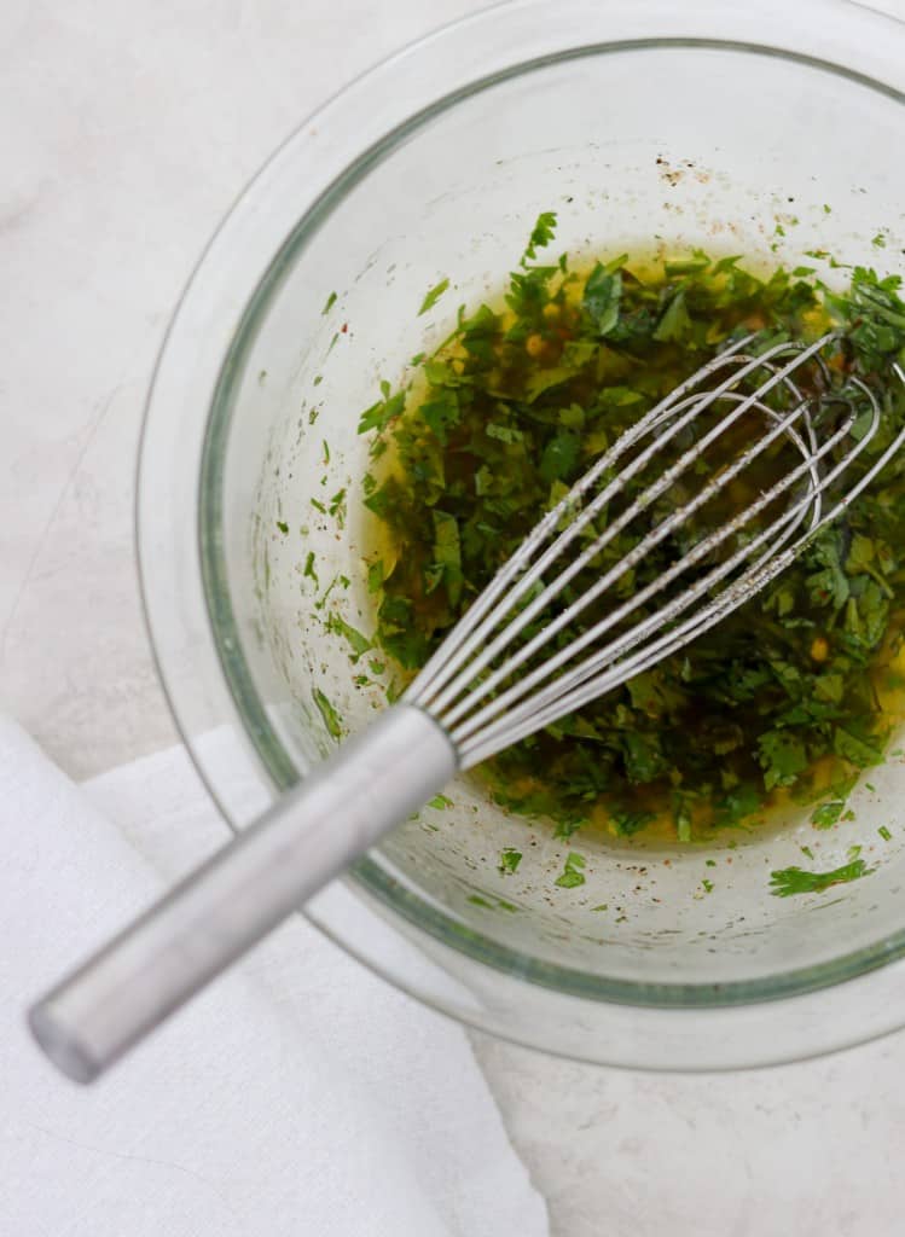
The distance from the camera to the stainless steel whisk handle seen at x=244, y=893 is 33.9 centimetres.
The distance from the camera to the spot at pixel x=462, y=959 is 46.4 centimetres.
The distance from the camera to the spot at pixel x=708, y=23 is 48.1 centimetres.
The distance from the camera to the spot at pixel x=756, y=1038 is 47.0 centimetres.
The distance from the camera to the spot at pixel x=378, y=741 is 35.3 centimetres.
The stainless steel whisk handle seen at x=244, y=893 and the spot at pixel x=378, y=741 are 3.9 centimetres apart.
